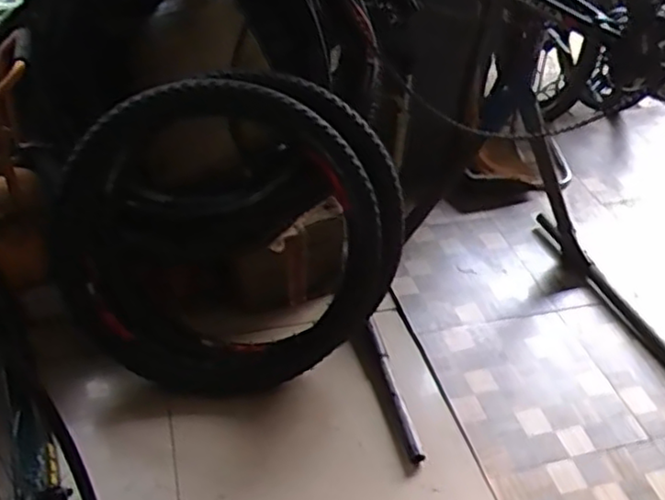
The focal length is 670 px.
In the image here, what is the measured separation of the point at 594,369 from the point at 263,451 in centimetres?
82.2

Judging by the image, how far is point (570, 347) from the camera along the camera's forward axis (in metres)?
1.655

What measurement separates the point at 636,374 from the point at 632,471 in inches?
11.45

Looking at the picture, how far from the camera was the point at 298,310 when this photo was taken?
1635mm

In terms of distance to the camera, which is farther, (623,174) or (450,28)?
(623,174)

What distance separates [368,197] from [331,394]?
444mm

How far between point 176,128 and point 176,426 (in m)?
0.616

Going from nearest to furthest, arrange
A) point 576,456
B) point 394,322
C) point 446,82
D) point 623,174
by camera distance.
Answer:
point 576,456, point 394,322, point 446,82, point 623,174

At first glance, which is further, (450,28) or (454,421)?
(450,28)

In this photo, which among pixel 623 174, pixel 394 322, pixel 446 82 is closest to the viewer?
pixel 394 322

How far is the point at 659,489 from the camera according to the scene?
136.6 cm

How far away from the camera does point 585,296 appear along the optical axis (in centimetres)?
180.4

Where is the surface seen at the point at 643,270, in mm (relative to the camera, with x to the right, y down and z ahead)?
(931, 62, 1993)

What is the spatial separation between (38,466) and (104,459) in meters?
0.130

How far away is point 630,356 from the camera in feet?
5.395

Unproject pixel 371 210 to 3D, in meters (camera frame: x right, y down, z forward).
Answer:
(0.081, -0.083, 1.388)

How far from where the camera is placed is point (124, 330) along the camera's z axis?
4.367 ft

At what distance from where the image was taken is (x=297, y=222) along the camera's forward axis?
5.148ft

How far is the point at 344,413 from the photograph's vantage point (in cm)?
143.8

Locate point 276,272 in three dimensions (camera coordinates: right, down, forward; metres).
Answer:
(-0.128, 0.051, 1.512)

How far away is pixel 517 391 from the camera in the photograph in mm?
1526

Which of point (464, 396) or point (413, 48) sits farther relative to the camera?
point (413, 48)

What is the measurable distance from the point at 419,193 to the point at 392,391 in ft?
1.615
